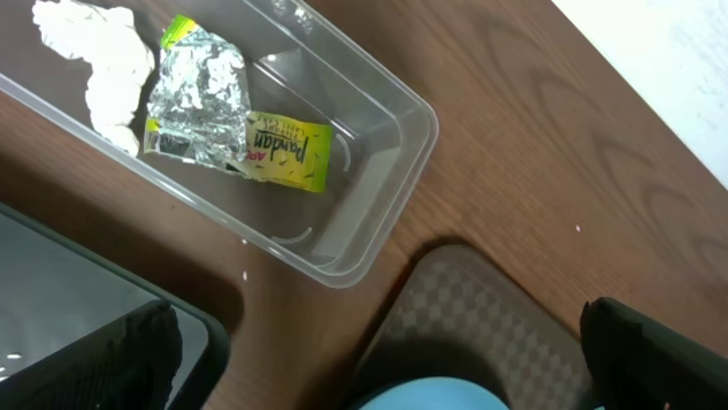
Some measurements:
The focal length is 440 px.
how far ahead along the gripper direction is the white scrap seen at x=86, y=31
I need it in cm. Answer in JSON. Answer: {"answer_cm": 20.1}
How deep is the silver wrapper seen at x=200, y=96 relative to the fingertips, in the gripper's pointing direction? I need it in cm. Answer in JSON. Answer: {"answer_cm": 21.1}
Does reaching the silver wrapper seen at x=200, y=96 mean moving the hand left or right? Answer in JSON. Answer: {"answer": "left"}
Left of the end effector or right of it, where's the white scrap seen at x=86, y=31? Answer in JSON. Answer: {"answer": "left"}
